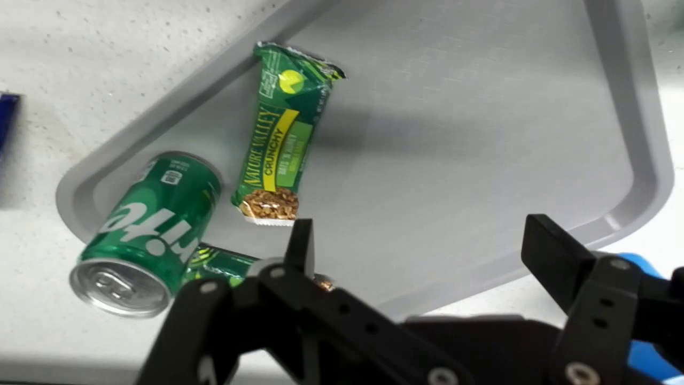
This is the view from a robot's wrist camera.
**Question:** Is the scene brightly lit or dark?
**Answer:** Brightly lit

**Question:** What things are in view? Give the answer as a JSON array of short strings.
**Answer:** ["grey tray", "green Sprite can", "green Nature Valley granola bar", "second green wrapper, partly hidden", "black gripper", "blue object at the right edge", "dark blue object at the left edge", "white speckled surface"]

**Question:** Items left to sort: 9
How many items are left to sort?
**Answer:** 9 items

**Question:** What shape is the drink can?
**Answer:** The drink can is a cylinder.

**Question:** Which lies at the greater depth: the green granola bar at (x=284, y=133) or the surface at (x=614, y=312)?
**Answer:** the green granola bar at (x=284, y=133)

**Question:** Checking: how far is the surface at (x=666, y=286) from my camera right now (inches)? No need to be exact.
**Answer:** 4 inches

**Question:** Find the distance between the surface at (x=140, y=253) and the camera. Use inches. No need to be exact.
**Answer:** 8 inches

**Question:** Estimate the camera's range to the surface at (x=560, y=217). Use inches. No need to be exact.
**Answer:** 13 inches

